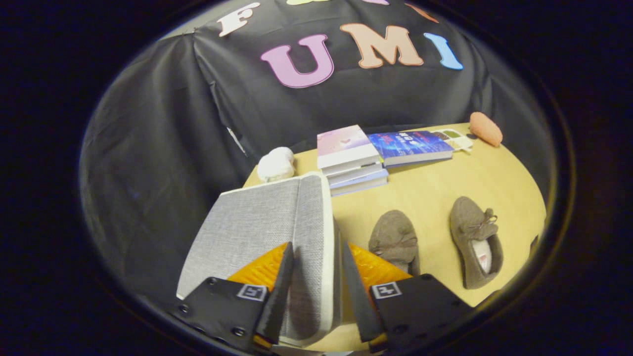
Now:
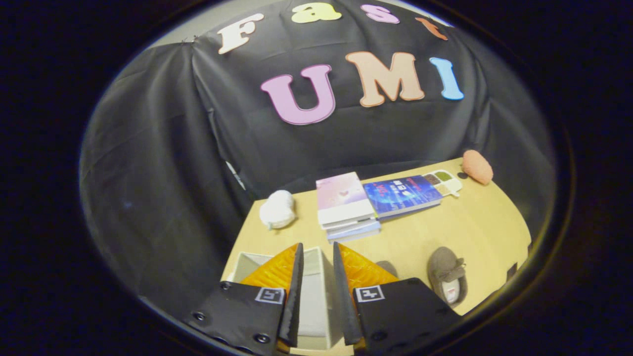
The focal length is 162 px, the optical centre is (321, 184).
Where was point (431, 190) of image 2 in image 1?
[441, 142]
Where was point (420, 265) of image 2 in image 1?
[440, 221]
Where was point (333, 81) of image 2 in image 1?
[330, 48]
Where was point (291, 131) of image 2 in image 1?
[292, 95]
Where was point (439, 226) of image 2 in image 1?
[453, 178]
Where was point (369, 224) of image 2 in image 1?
[374, 171]
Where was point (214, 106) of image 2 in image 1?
[215, 78]
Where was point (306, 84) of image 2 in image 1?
[304, 51]
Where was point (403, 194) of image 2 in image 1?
[410, 143]
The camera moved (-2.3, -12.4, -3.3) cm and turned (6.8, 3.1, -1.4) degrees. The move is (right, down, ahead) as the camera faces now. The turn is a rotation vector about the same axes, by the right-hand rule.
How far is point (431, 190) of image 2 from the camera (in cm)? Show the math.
Same point in image 1: (441, 142)
Lens distortion: too large to triangulate
Depth by eye ≈ 51.9 cm
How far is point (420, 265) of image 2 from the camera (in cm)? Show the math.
Same point in image 1: (440, 221)
Lens distortion: too large to triangulate
Depth by eye ≈ 32.9 cm
